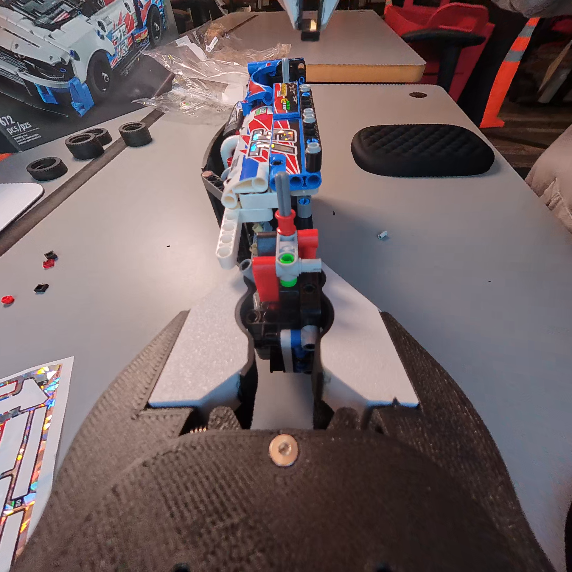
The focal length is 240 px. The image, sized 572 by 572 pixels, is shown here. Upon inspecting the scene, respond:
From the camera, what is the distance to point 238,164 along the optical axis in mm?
121

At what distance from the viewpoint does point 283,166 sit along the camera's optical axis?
0.109m

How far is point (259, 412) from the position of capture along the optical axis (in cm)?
15.5

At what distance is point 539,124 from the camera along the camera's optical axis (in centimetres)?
212.2

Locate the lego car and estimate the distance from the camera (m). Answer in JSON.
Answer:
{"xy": [272, 148], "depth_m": 0.120}

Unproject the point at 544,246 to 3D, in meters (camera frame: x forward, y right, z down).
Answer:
(0.238, 0.257, -0.039)

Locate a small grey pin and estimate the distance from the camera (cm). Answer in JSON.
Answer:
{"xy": [383, 235], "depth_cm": 24.9}

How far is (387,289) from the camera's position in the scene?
212 mm

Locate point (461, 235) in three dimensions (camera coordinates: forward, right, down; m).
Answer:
(0.252, 0.184, -0.053)

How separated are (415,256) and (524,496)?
17.8 centimetres

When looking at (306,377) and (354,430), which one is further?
(306,377)

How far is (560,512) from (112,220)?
424 mm

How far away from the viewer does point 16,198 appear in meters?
0.305

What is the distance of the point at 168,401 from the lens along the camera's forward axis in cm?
6.3

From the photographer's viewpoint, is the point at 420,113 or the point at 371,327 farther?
the point at 420,113

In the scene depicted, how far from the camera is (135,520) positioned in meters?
0.041

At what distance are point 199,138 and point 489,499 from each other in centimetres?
50.4

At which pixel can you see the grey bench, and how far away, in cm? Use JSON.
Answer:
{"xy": [433, 278], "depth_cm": 21.9}

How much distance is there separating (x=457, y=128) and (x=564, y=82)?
137.24 inches

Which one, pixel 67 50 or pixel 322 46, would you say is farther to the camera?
pixel 322 46
